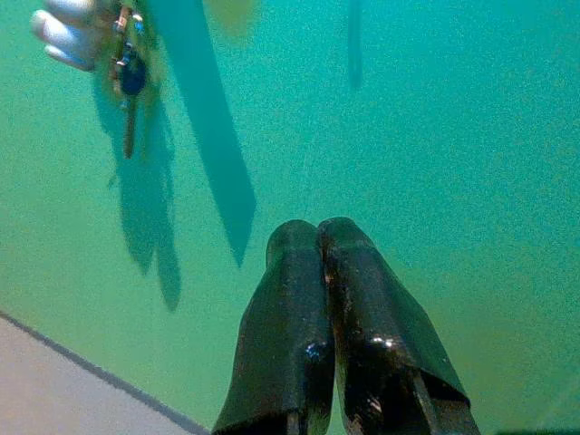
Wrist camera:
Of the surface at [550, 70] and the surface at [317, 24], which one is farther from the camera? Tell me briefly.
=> The surface at [317, 24].
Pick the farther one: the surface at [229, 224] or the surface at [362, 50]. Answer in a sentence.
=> That would be the surface at [229, 224].
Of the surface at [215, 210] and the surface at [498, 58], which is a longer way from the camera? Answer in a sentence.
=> It's the surface at [215, 210].
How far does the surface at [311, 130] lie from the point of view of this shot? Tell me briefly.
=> Estimated at 5.8 inches.
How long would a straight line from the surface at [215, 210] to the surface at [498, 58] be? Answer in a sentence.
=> The distance is about 5.1 inches.
